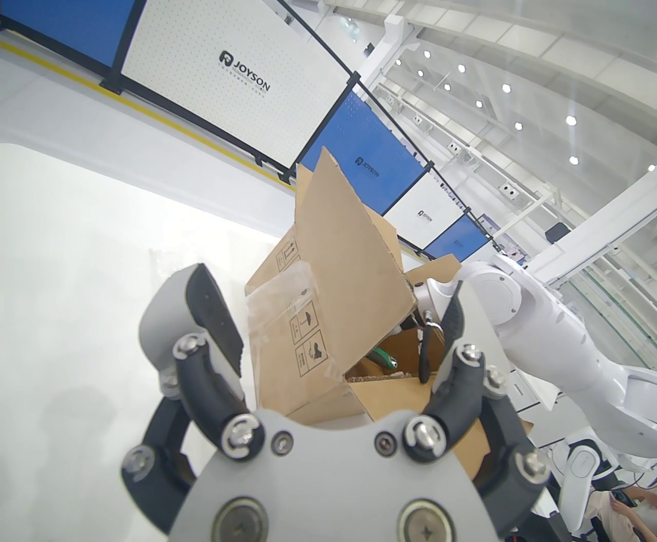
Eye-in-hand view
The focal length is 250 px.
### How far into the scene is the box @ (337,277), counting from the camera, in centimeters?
Roughly 23.4 cm.

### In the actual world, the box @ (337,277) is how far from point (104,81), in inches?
Roughly 94.9 in.

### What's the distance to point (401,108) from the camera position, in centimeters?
Roughly 741.5 cm.

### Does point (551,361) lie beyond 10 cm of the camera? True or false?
True.

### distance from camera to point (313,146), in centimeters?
Roughly 235.4 cm.

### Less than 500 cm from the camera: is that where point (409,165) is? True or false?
True.

